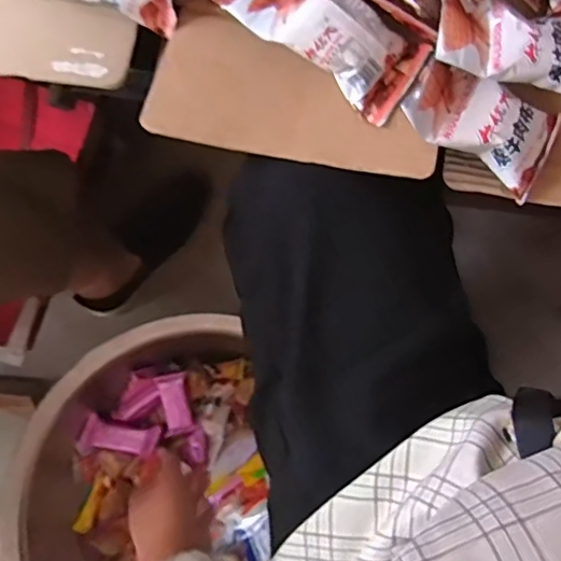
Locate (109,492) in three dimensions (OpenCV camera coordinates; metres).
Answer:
(-0.222, 0.282, 0.925)

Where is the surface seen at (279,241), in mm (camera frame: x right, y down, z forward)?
(2, -29, 431)

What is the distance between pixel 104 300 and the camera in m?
0.941

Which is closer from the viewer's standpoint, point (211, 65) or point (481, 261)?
point (211, 65)

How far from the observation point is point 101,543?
0.908 meters

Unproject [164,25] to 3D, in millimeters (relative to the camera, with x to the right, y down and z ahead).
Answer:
(-89, -204, 480)

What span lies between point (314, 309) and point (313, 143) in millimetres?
122

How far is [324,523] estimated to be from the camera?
44.4 centimetres

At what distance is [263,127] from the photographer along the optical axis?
0.453 meters

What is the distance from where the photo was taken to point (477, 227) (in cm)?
86.5

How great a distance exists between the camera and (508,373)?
2.885 feet

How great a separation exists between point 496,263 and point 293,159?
0.530 meters

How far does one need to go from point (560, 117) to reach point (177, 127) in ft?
0.954

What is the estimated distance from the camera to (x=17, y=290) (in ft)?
2.223

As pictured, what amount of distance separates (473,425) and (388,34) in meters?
0.279

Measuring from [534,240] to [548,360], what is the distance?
0.178m

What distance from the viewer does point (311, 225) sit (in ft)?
1.413

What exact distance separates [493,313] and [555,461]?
632 mm

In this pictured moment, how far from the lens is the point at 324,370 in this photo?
43.2 cm
